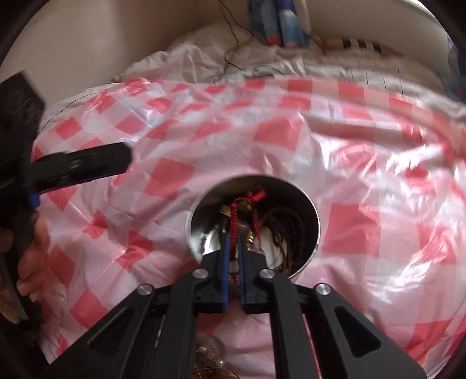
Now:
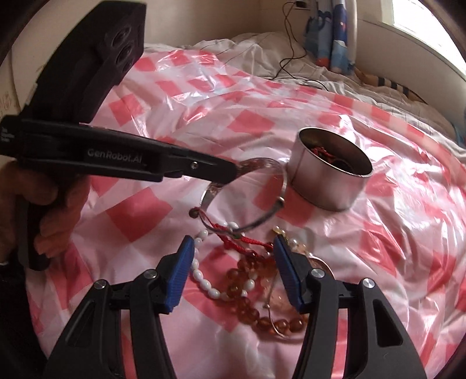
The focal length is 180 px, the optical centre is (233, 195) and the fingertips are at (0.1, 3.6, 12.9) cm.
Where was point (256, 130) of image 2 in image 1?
[172, 188]
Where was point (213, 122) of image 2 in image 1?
[131, 188]
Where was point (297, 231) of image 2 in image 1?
[207, 340]
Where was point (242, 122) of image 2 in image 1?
[158, 180]
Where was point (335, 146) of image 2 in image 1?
[271, 189]
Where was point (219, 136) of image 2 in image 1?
[135, 209]
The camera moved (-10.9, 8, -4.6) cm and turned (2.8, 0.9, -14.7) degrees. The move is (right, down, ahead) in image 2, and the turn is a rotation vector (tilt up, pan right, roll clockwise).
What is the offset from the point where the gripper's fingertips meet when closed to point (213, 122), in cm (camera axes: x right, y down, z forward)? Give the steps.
Match in image 1: (131, 188)
Lens distortion: too large to triangulate
Depth ≈ 26.9 cm
Right of the camera ≈ -3.2 cm
Down from the camera ≈ -11.8 cm
From the fingertips = (right, down, depth) - fingertips = (-3.2, -11.8, 26.9) - (0.1, 3.6, 12.9) = (-3.3, -15.4, 14.0) cm
Is that point where the fingertips would close? no
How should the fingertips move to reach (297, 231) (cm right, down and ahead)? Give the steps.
Match in image 1: (207, 340)
Lens distortion: too large to triangulate
Depth ≈ 14.9 cm
Right of the camera ≈ 5.6 cm
Down from the camera ≈ 3.1 cm
From the fingertips = (right, down, depth) - fingertips = (5.6, 3.1, 14.9) - (0.1, 3.6, 12.9) = (5.5, -0.5, 2.0) cm
Is that point where the fingertips would close? no
